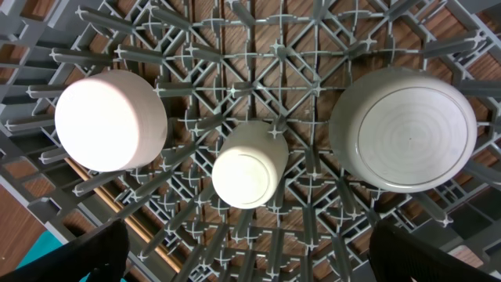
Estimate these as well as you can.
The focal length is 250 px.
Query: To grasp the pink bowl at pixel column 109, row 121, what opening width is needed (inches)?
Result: 4.4 inches
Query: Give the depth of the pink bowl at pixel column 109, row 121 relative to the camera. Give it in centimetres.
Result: 25.5 centimetres
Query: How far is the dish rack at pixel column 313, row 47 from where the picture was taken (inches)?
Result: 11.1 inches
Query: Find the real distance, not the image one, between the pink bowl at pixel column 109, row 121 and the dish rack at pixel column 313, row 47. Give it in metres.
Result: 0.230 metres
